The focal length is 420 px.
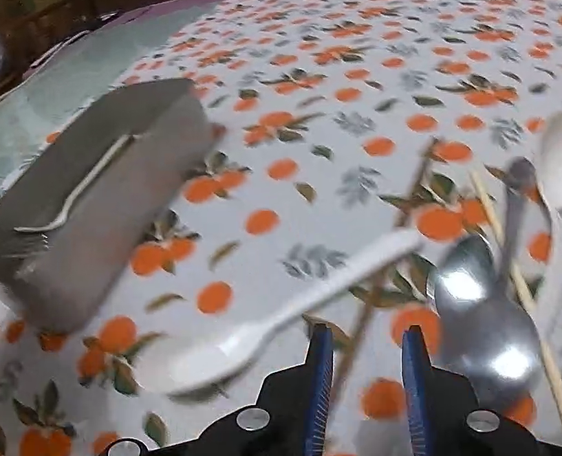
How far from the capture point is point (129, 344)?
0.221 metres

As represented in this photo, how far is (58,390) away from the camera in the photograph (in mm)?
211

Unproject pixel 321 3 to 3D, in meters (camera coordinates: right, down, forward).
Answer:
(0.047, -0.330, 0.562)

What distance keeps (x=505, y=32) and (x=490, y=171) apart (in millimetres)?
250

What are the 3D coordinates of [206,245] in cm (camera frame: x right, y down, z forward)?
(-4.6, 1.0, 25.8)

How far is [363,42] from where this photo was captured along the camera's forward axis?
41.6cm

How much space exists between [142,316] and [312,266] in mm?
102

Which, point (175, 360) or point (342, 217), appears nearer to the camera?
point (175, 360)

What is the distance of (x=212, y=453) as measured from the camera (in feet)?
0.231

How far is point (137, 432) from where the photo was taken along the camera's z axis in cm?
18.2

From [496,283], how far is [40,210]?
33.8 cm

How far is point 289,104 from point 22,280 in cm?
25.0

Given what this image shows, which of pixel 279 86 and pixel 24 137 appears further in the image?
pixel 24 137

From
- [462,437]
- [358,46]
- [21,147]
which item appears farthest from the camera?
[21,147]

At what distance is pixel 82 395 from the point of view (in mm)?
205

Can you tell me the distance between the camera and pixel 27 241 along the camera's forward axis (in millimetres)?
308

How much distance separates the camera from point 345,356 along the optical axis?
0.181m

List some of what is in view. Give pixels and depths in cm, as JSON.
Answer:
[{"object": "fork", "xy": [73, 197], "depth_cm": 33.7}, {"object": "white spoon", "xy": [274, 322], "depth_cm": 20.5}, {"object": "tray", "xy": [95, 253], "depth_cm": 24.3}, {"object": "brown chopstick", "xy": [406, 209], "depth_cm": 23.3}]
